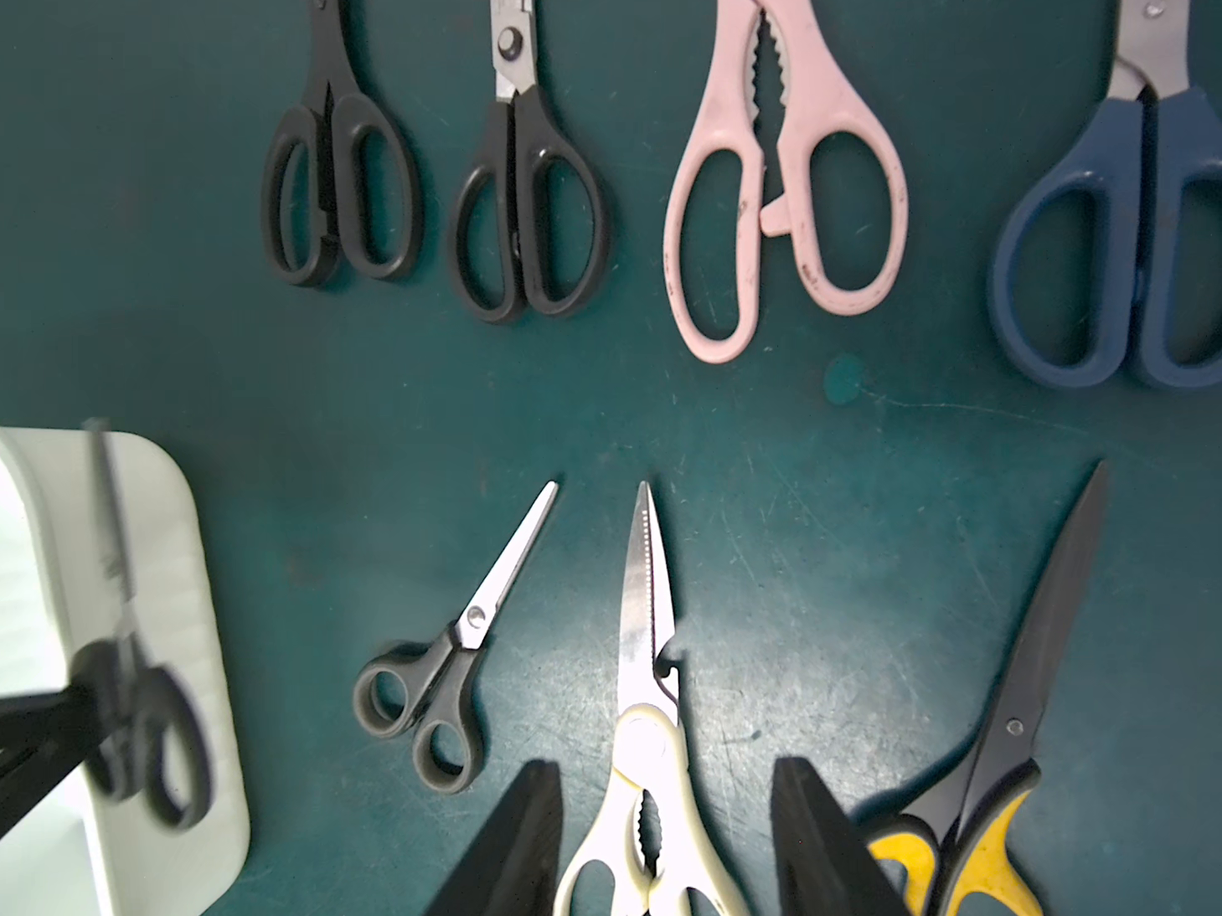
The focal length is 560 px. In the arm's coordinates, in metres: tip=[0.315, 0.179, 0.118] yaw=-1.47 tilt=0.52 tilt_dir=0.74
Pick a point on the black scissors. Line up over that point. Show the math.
Black scissors: pixel (335, 115)
Where the gripper would land: (753, 622)
Error right in the image ≈ -0.166 m
Error up in the image ≈ 0.181 m
Image right, in the arm's axes = (cos(yaw), sin(yaw)) = (cos(-1.47), sin(-1.47)) = (0.101, -0.995)
Image up, in the arm's axes = (-sin(yaw), cos(yaw)) = (0.995, 0.101)
Move = error right · image right + error up · image up = -0.166 · (0.101, -0.995) + 0.181 · (0.995, 0.101) = (0.163, 0.183) m
New position = tip + move = (0.315, 0.179) + (0.163, 0.183) = (0.478, 0.362) m
Distance to move = √(0.163² + 0.183²) = 0.245 m
Lined up before moving (within 0.02 m)? 0.245 ≥ 0.02, so no
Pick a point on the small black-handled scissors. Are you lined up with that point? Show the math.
Small black-handled scissors: pixel (525, 143)
Where the gripper would land: (753, 622)
Error right in the image ≈ -0.080 m
Error up in the image ≈ 0.157 m
Image right, in the arm's axes = (cos(yaw), sin(yaw)) = (cos(-1.47), sin(-1.47)) = (0.101, -0.995)
Image up, in the arm's axes = (-sin(yaw), cos(yaw)) = (0.995, 0.101)
Move = error right · image right + error up · image up = -0.080 · (0.101, -0.995) + 0.157 · (0.995, 0.101) = (0.148, 0.095) m
New position = tip + move = (0.315, 0.179) + (0.148, 0.095) = (0.463, 0.274) m
Distance to move = √(0.148² + 0.095²) = 0.176 m
Lined up (within 0.02 m)? 0.176 ≥ 0.02, so no
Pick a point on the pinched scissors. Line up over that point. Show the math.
Pinched scissors: pixel (827, 108)
Where the gripper would land: (753, 622)
Error right in the image ≈ 0.021 m
Error up in the image ≈ 0.153 m
Image right, in the arm's axes = (cos(yaw), sin(yaw)) = (cos(-1.47), sin(-1.47)) = (0.101, -0.995)
Image up, in the arm's axes = (-sin(yaw), cos(yaw)) = (0.995, 0.101)
Move = error right · image right + error up · image up = 0.021 · (0.101, -0.995) + 0.153 · (0.995, 0.101) = (0.154, -0.005) m
New position = tip + move = (0.315, 0.179) + (0.154, -0.005) = (0.469, 0.174) m
Distance to move = √(0.154² + (-0.005)²) = 0.154 m
Lined up before moving (within 0.02 m)? 0.154 ≥ 0.02, so no
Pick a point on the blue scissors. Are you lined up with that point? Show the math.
Blue scissors: pixel (1145, 150)
Where the gripper would land: (753, 622)
Error right in the image ≈ 0.103 m
Error up in the image ≈ 0.132 m
Image right, in the arm's axes = (cos(yaw), sin(yaw)) = (cos(-1.47), sin(-1.47)) = (0.101, -0.995)
Image up, in the arm's axes = (-sin(yaw), cos(yaw)) = (0.995, 0.101)
Move = error right · image right + error up · image up = 0.103 · (0.101, -0.995) + 0.132 · (0.995, 0.101) = (0.142, -0.089) m
New position = tip + move = (0.315, 0.179) + (0.142, -0.089) = (0.457, 0.090) m
Distance to move = √(0.142² + (-0.089)²) = 0.168 m
Lined up (within 0.02 m)? 0.168 ≥ 0.02, so no
